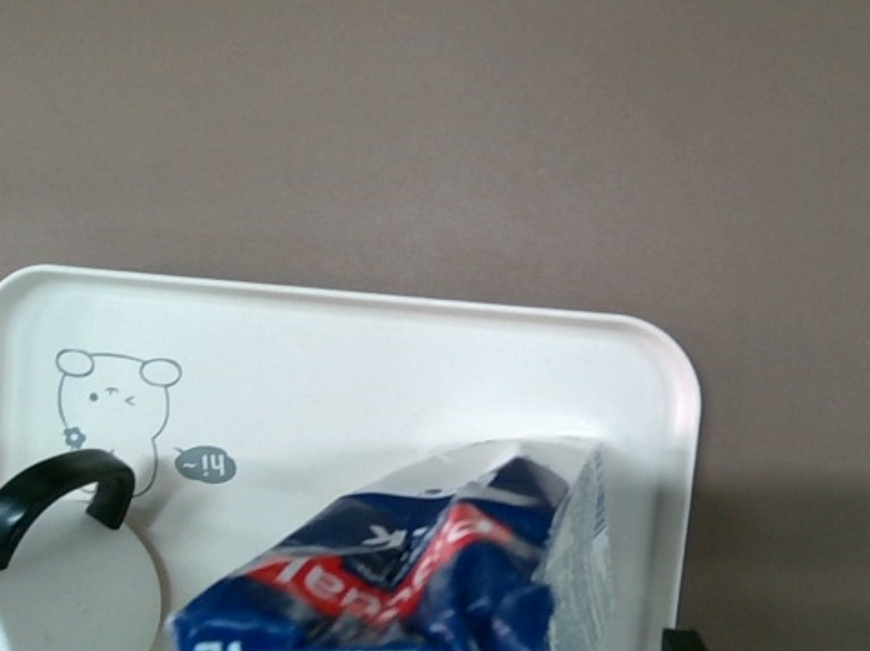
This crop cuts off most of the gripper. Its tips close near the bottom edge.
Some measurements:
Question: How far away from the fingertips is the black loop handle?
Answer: 17.3 cm

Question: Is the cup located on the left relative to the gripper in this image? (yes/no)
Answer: Yes

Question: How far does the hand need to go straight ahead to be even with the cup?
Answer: 6.8 cm

